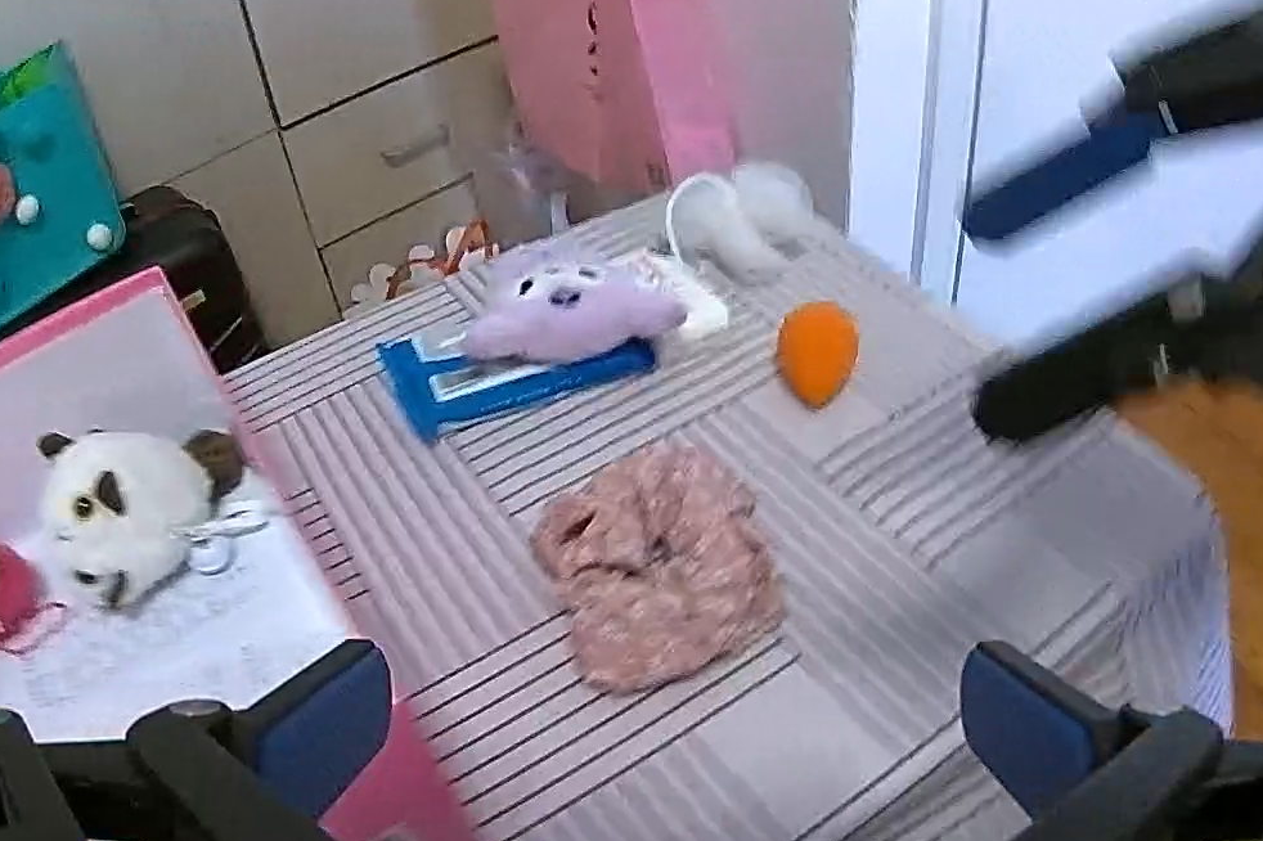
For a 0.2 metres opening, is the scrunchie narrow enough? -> yes
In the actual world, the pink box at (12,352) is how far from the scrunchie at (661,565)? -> That's roughly 0.317 metres.
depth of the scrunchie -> Looks like 0.366 metres.
